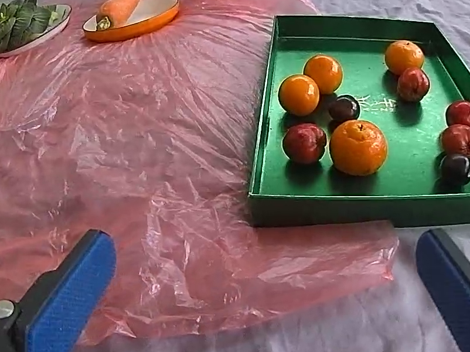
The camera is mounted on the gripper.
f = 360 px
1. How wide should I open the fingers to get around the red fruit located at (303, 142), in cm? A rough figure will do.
3 cm.
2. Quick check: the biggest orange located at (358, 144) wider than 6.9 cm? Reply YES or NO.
NO.
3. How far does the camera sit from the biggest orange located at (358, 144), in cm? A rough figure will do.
26 cm.
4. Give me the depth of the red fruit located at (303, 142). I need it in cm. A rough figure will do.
28 cm.
